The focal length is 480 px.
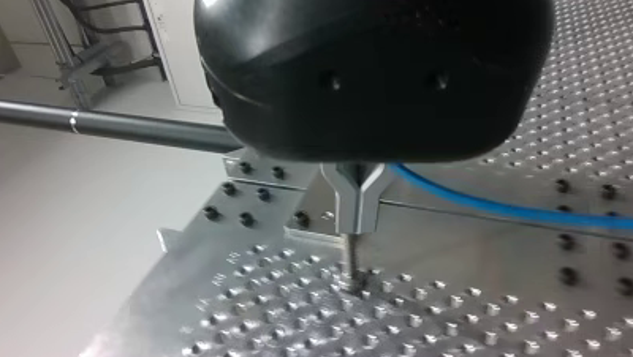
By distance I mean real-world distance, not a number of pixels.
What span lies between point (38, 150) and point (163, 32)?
2.087 feet

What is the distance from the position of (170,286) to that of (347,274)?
0.116 meters

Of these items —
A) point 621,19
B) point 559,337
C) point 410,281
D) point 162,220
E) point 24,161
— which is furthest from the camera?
point 24,161

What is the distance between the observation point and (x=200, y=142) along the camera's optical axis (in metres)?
0.518

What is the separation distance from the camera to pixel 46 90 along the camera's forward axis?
2.188 meters

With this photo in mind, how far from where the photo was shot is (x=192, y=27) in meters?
1.687

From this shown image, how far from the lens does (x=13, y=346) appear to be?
3.650ft

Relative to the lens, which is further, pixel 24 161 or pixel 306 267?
pixel 24 161

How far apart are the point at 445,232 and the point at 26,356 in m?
1.130

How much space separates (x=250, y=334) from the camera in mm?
274

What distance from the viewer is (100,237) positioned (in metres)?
1.384

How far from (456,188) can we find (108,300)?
1.086m

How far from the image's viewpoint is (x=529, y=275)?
290 mm

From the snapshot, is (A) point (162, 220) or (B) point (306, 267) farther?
(A) point (162, 220)

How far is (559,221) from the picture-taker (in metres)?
0.322

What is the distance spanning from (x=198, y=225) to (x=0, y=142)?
6.166 ft

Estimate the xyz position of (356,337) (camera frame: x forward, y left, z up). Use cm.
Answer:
(26.6, -2.2, -8.9)

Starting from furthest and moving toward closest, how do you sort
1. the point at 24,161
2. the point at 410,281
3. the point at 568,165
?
the point at 24,161
the point at 568,165
the point at 410,281

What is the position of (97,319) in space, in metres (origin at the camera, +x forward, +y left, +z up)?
(1.159, 0.528, -0.342)

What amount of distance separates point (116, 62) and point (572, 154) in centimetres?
207.2

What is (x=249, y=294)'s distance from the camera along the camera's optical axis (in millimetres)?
298

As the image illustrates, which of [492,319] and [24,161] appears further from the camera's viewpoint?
[24,161]

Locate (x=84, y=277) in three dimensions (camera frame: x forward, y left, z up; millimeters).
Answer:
(1269, 610, -261)
